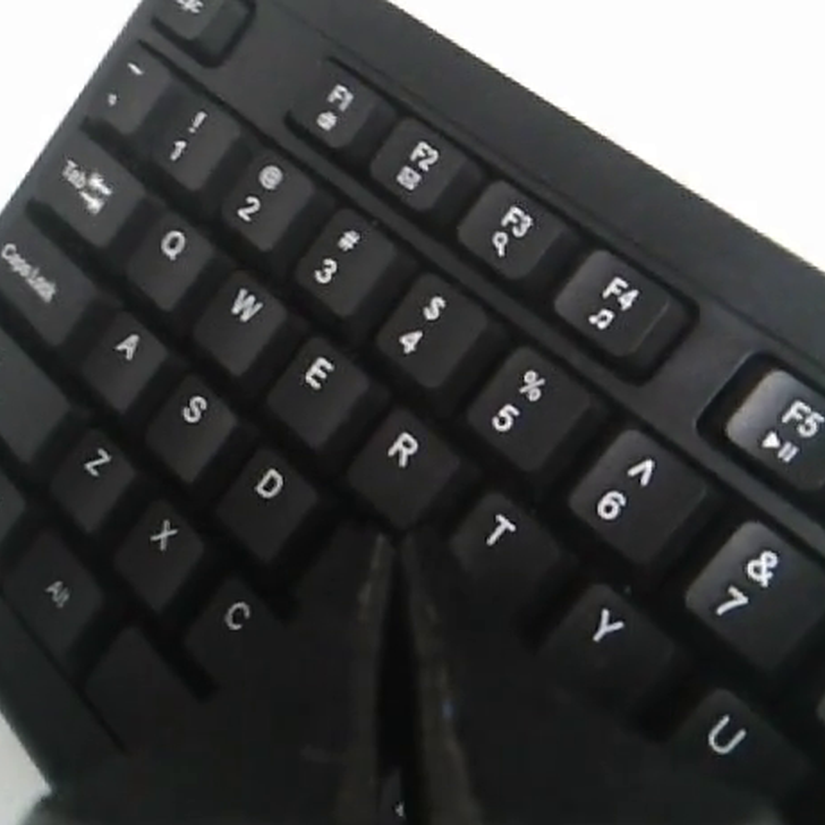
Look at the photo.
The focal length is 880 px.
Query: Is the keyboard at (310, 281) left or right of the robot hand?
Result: Left.
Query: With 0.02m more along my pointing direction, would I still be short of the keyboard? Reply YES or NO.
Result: YES.
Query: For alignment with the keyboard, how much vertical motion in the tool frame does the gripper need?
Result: Up: 0.040m.
